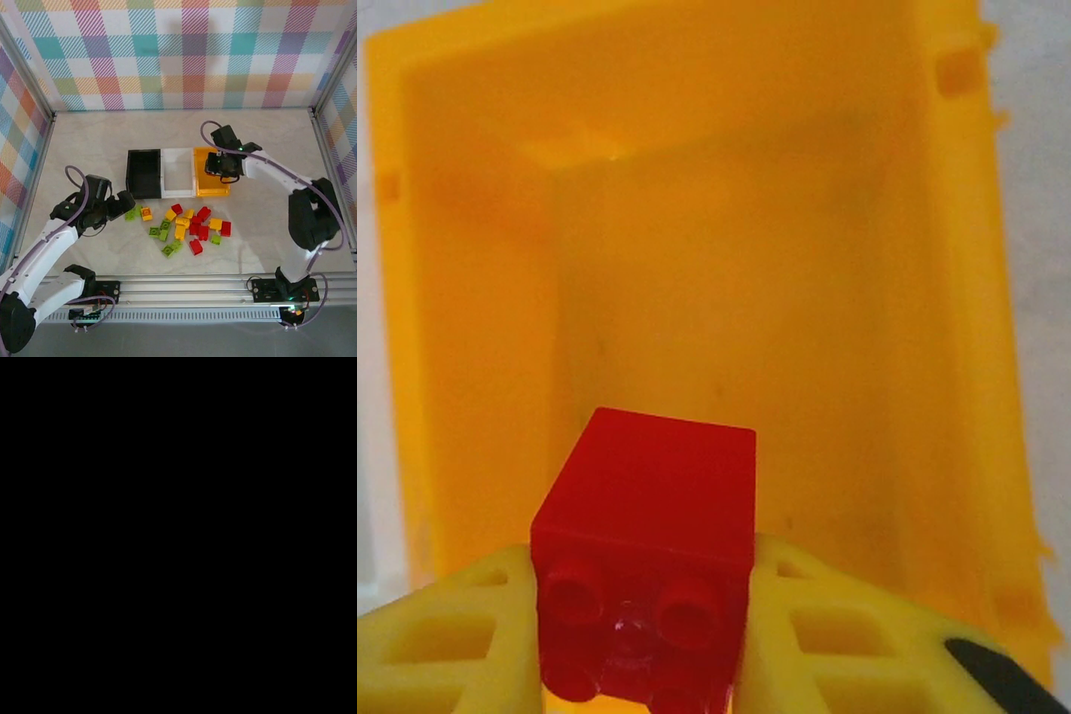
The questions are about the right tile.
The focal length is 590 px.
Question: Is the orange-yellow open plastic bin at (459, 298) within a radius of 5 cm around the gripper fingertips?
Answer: No

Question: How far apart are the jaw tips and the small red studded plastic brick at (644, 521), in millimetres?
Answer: Looks like 17 mm.

